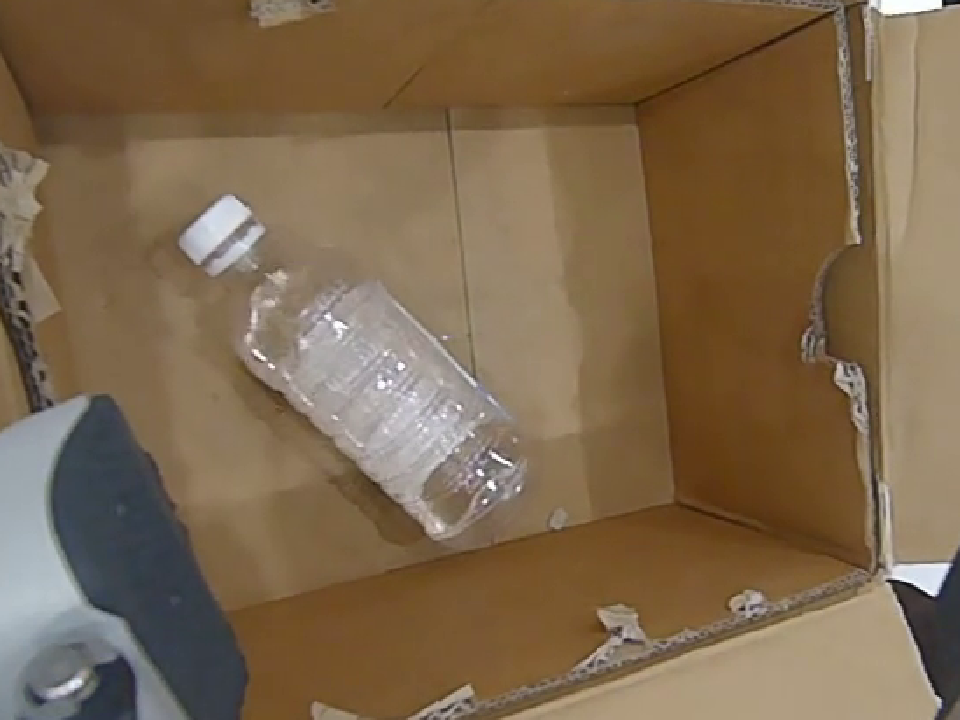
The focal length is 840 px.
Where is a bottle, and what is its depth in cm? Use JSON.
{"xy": [321, 331], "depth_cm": 36.5}
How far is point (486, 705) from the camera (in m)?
0.284
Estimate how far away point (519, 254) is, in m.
0.430
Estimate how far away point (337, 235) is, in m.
0.389
